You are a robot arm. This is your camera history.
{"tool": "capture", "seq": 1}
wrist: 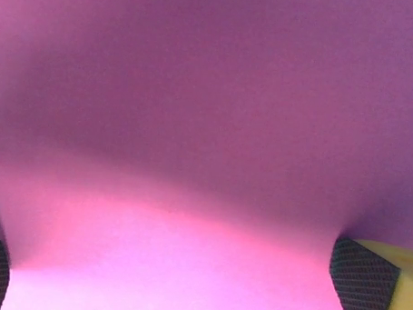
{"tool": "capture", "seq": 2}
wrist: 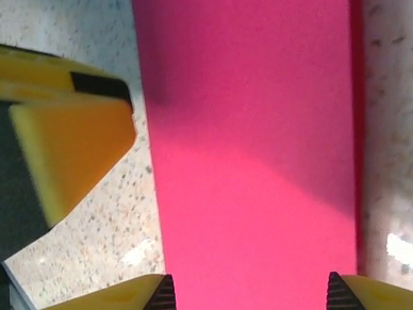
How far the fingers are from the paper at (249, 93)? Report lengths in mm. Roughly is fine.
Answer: about 59mm
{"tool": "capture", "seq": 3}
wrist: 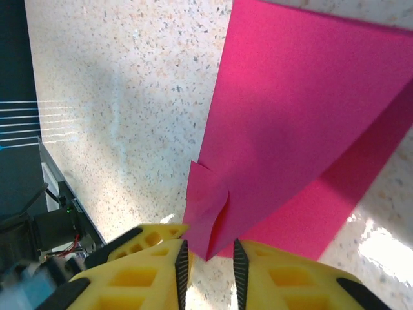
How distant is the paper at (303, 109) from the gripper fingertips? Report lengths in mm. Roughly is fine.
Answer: about 72mm
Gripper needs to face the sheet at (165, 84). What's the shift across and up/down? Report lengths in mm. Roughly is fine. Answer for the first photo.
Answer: left 1mm; up 46mm
